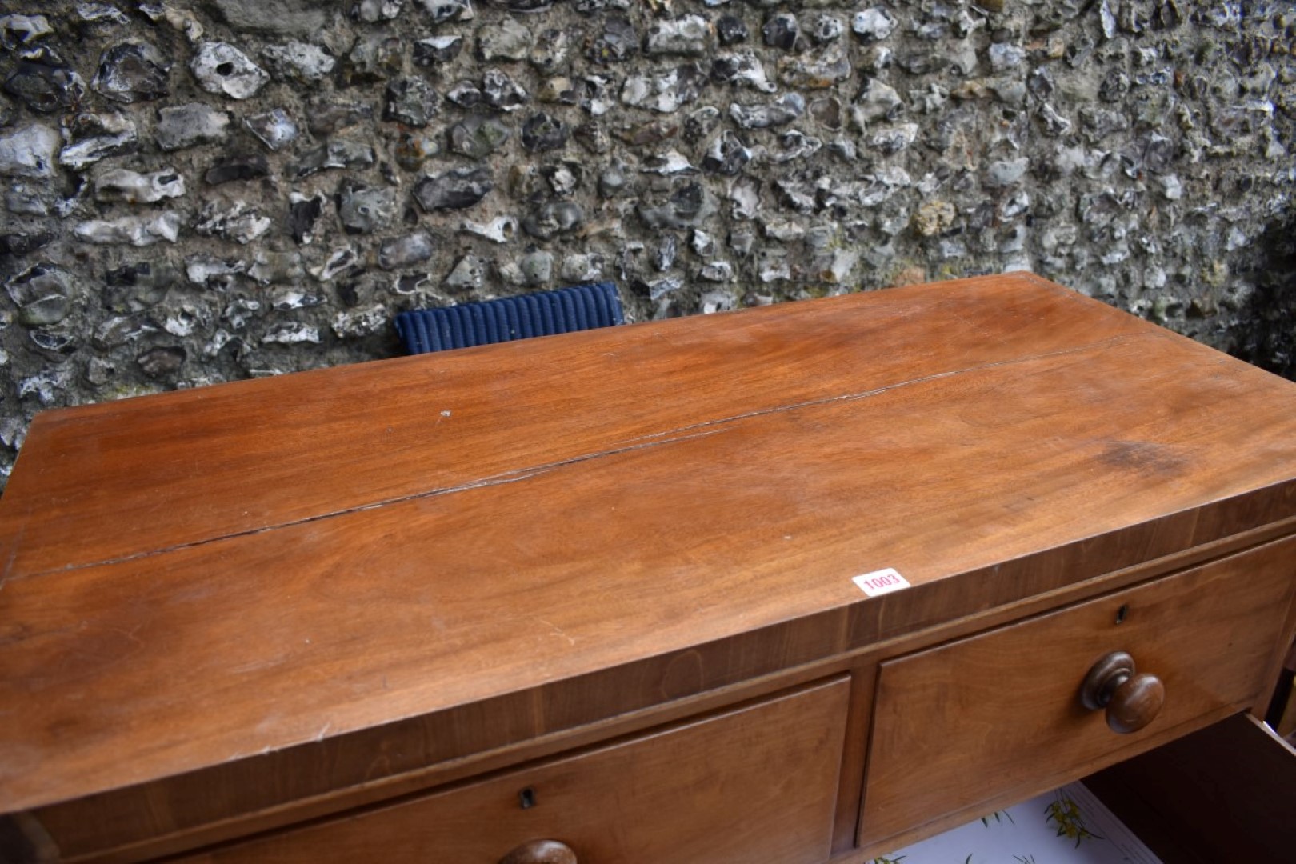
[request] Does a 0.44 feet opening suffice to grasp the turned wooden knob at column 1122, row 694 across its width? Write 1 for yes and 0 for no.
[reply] 1
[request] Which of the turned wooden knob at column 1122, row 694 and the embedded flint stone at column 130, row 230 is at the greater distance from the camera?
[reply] embedded flint stone
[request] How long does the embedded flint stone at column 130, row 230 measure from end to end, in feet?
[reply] 0.4
